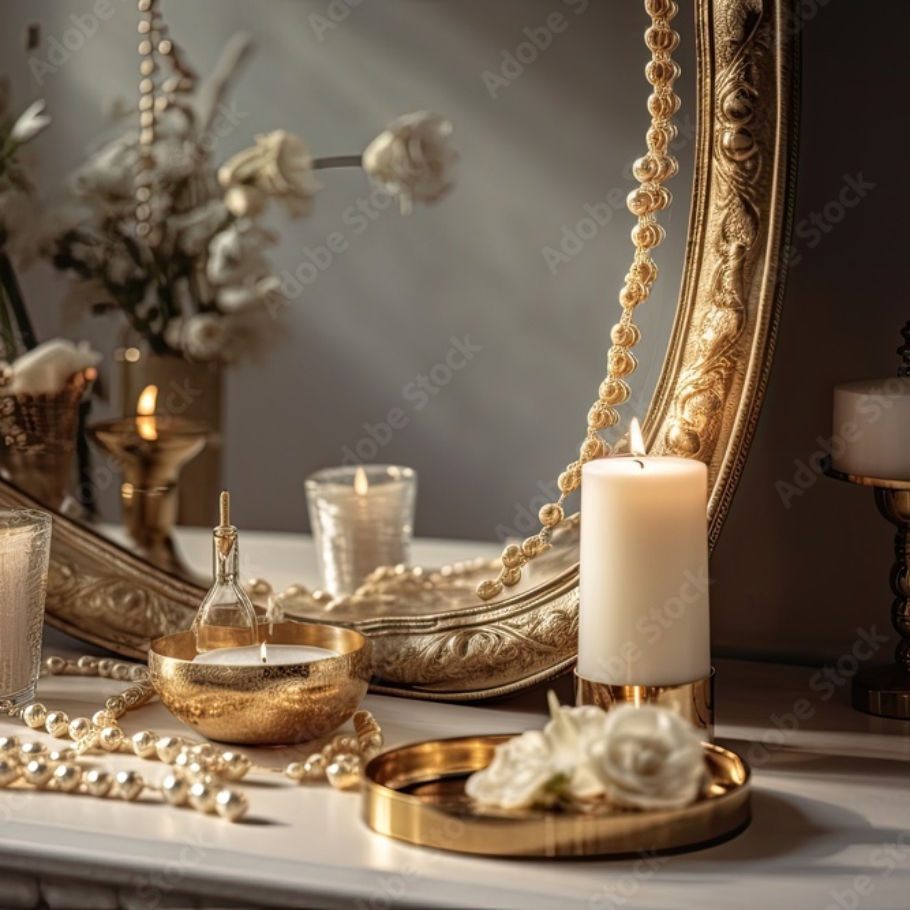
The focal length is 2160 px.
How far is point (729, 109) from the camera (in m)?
1.112
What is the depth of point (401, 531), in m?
1.222
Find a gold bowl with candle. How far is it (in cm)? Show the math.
Location: (265, 685)
Edges: (156, 688), (369, 680)
Size in the image = sqrt((369 - 156)^2 + (688 - 680)^2) = 213 px
Physical size ≈ 10.8 cm
Distance from the camera = focal length * physical size / size in the image = 2160 * 10.8 / 213 = 109.5 cm
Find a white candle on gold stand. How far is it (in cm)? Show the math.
Location: (644, 570)
Edges: (633, 420), (647, 685)
Size in the image = sqrt((647 - 633)^2 + (685 - 420)^2) = 265 px
Physical size ≈ 12.9 cm
Distance from the camera = focal length * physical size / size in the image = 2160 * 12.9 / 265 = 105.1 cm
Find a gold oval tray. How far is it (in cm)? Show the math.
Location: (459, 826)
Edges: (366, 798), (748, 823)
Size in the image = sqrt((748 - 366)^2 + (823 - 798)^2) = 383 px
Physical size ≈ 17.2 cm
Distance from the camera = focal length * physical size / size in the image = 2160 * 17.2 / 383 = 97.0 cm
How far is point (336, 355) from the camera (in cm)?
123.0
